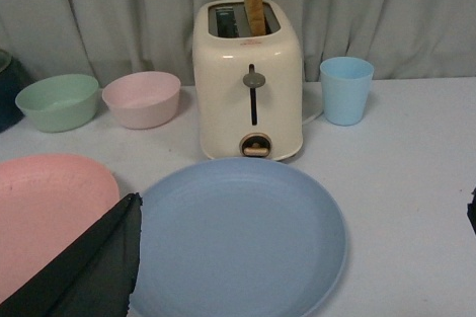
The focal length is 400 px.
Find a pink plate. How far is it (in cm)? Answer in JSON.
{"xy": [5, 219], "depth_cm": 44.6}
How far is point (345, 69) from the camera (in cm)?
61.6
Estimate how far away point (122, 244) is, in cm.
8.6
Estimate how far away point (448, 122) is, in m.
0.605
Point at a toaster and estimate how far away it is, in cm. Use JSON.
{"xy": [248, 75], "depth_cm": 44.0}
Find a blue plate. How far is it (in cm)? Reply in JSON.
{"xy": [243, 247], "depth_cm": 40.8}
